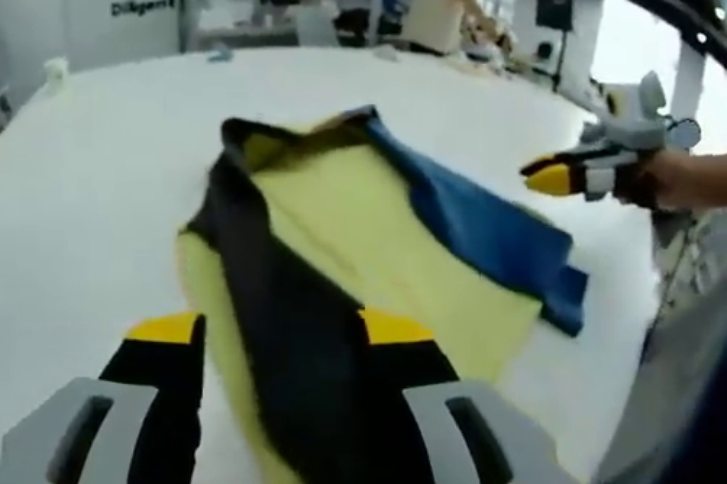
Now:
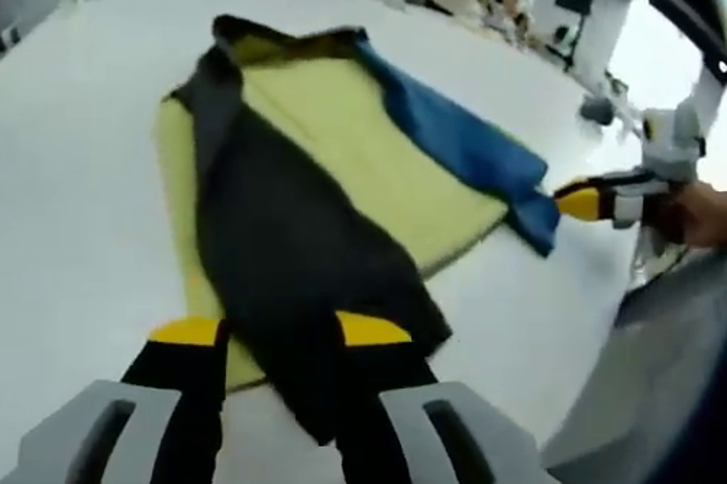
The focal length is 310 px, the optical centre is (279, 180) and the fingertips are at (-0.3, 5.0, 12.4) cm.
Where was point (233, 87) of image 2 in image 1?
[257, 213]
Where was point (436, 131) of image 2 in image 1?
[469, 229]
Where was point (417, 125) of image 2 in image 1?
[451, 228]
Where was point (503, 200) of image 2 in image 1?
[539, 296]
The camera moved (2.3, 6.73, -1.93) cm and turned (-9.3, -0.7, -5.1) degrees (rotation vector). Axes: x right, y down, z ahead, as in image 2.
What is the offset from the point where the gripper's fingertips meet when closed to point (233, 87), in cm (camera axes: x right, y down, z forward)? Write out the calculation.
Same point in image 1: (257, 213)
Lens distortion: small
Corrected for the turn = (257, 213) rotated by (9.3, 0.7, 5.1) degrees = (260, 161)
Parallax in y = 161 - 87 = 74 px
Pixels from centre = 161 - 180 = -19 px
Depth = (focal length * move down - pixels from centre * move ahead) / parallax = (310 * 6.73 - (-19) * (-1.93)) / 74 = (2086.3 - 36.67) / 74 = 2049.63 / 74 = 27.7 cm
Right of the camera ≈ -4.2 cm
Down from the camera ≈ -8.6 cm
Offset = (right, down, depth) - fingertips = (-4.2, -8.6, 27.7) - (-0.3, 5.0, 12.4) = (-3.9, -13.6, 15.3) cm
Between the fingers? no
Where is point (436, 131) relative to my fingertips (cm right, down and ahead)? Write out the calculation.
Same point in image 1: (469, 229)
Lens distortion: too large to triangulate
Depth by eye ≈ 27.0 cm
Right of the camera ≈ 15.2 cm
Down from the camera ≈ -4.8 cm
Offset = (right, down, depth) - fingertips = (15.2, -4.8, 27.0) - (-0.3, 5.0, 12.4) = (15.5, -9.8, 14.6) cm
Between the fingers? no
